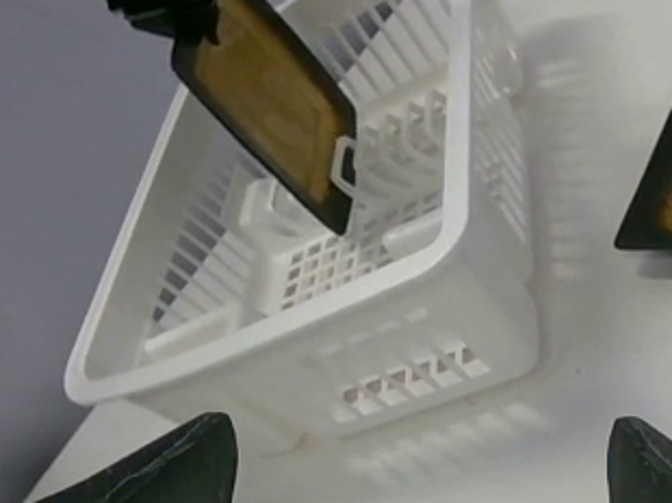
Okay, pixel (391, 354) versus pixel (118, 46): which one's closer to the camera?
Pixel (391, 354)
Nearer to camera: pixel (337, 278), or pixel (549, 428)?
Pixel (549, 428)
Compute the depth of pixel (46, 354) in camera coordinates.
About 0.869 meters
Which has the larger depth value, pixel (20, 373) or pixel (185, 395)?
Pixel (20, 373)
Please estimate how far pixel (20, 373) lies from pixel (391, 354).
About 0.509 meters
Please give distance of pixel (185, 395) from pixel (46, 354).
About 0.393 meters
